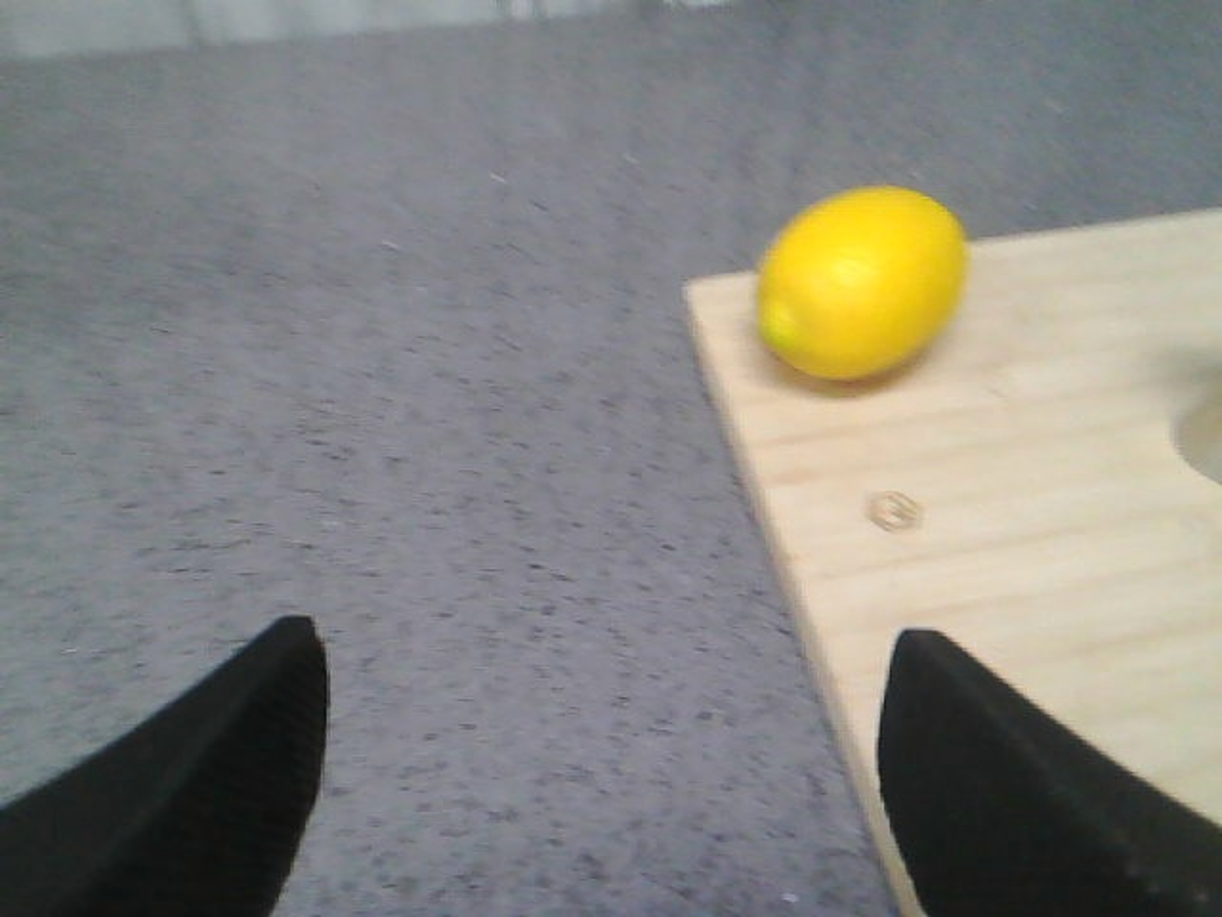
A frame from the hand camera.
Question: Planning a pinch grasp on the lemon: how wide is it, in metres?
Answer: 0.070

